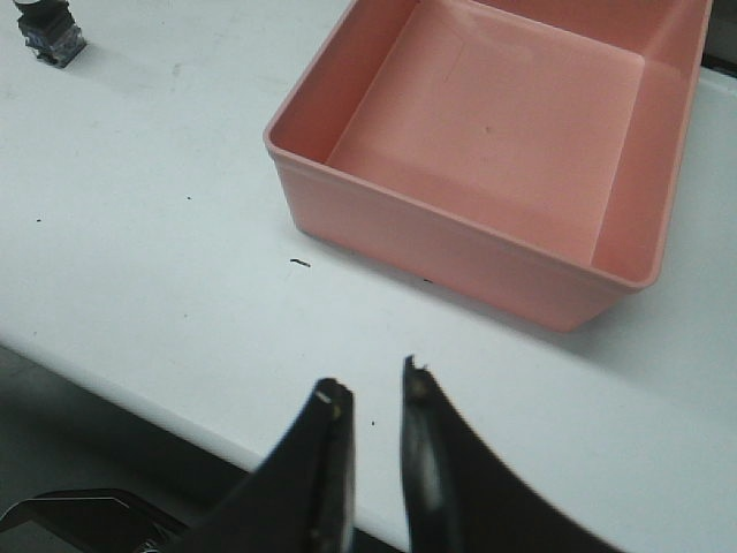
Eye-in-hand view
Q1. Check whether the distance from the camera to the spot at (x=698, y=271) exceeds 700 millimetres.
(a) Yes
(b) No
A1. b

Q2. What's the range from the camera to the spot at (x=553, y=233)?
(a) 431 millimetres
(b) 4118 millimetres
(c) 1940 millimetres
(d) 914 millimetres
A2. a

Q3. Any idea how far the spot at (x=359, y=389) is from the spot at (x=381, y=530)?
(a) 83 millimetres
(b) 59 millimetres
A3. a

Q4. I wonder if the spot at (x=381, y=530) is further away from the camera than the spot at (x=495, y=523).
(a) No
(b) Yes
A4. b

Q5. Along the viewing direction, how far away is the spot at (x=594, y=252)?
(a) 423 millimetres
(b) 244 millimetres
(c) 733 millimetres
A5. a

Q6. From this vantage point, how far off is the spot at (x=359, y=389)?
(a) 646 millimetres
(b) 213 millimetres
(c) 1126 millimetres
(d) 371 millimetres
A6. d

